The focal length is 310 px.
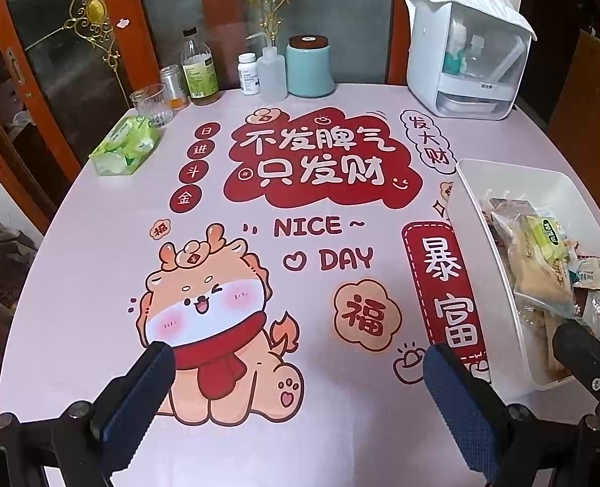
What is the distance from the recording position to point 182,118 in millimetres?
639

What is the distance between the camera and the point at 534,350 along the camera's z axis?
0.293 meters

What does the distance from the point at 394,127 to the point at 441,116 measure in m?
0.140

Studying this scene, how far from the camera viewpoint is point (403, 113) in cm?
61.3

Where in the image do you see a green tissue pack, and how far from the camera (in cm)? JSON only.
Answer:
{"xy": [127, 146], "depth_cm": 53.1}

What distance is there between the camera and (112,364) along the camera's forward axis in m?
0.313

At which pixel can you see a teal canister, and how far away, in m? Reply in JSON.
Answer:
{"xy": [308, 67], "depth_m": 0.594}

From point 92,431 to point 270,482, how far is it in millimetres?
263

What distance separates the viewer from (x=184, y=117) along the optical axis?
2.117ft

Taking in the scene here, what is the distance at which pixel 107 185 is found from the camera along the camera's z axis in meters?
0.519

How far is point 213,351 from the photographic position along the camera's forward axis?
1.069 feet

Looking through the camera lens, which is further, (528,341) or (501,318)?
(528,341)

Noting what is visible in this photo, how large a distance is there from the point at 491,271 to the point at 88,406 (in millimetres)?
360

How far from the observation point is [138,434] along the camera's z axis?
0.233 feet

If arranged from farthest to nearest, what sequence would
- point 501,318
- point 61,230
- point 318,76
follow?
point 318,76
point 61,230
point 501,318

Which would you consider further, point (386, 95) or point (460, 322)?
point (386, 95)

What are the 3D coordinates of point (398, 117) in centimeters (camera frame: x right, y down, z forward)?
(20.9, -26.9, 60.1)

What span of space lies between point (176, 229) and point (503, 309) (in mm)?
440

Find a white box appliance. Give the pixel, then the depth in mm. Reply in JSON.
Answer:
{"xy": [464, 53], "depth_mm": 495}

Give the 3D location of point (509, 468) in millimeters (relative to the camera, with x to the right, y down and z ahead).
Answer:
(48, 50, 44)

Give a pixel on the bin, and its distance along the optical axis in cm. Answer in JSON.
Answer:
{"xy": [490, 264], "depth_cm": 30.1}

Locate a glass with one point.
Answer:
(153,103)
